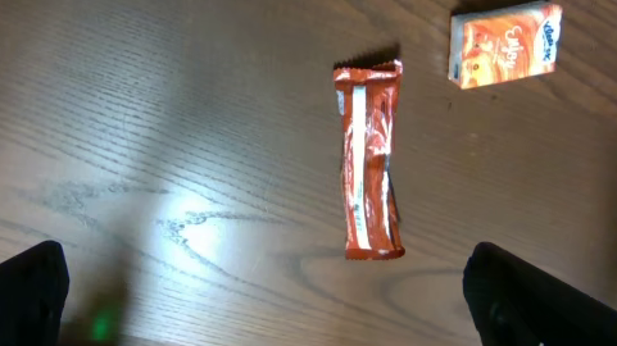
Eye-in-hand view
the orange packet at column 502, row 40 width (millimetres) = 52
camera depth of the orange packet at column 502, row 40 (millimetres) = 296
